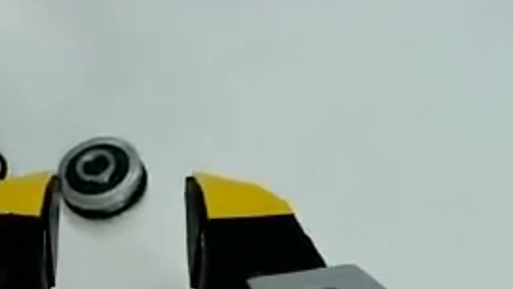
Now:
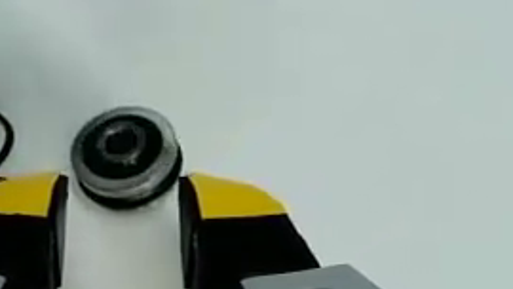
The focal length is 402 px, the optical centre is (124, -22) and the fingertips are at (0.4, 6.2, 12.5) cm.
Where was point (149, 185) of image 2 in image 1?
[120, 199]
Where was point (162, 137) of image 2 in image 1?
[129, 163]
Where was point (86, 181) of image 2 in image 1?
[69, 196]
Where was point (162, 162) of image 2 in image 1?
[129, 182]
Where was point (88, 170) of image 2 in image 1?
[70, 187]
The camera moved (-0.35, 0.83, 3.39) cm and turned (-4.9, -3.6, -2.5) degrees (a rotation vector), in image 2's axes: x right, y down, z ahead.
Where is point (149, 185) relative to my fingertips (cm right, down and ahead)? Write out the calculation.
Same point in image 1: (120, 199)
Lens distortion: too large to triangulate
Estimated depth ≈ 13.0 cm
Right of the camera ≈ 0.9 cm
Down from the camera ≈ 7.4 cm
From the fingertips = (right, down, depth) - fingertips = (0.9, 7.4, 13.0) - (0.4, 6.2, 12.5) = (0.5, 1.2, 0.5) cm
If I closed now, would that point be between the fingertips? maybe
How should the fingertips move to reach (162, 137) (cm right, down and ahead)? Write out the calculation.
Same point in image 1: (129, 163)
Lens distortion: too large to triangulate
Estimated depth ≈ 14.3 cm
Right of the camera ≈ 1.4 cm
Down from the camera ≈ 6.0 cm
From the fingertips = (right, down, depth) - fingertips = (1.4, 6.0, 14.3) - (0.4, 6.2, 12.5) = (1.0, -0.2, 1.8) cm
If I closed now, would that point be between the fingertips? no
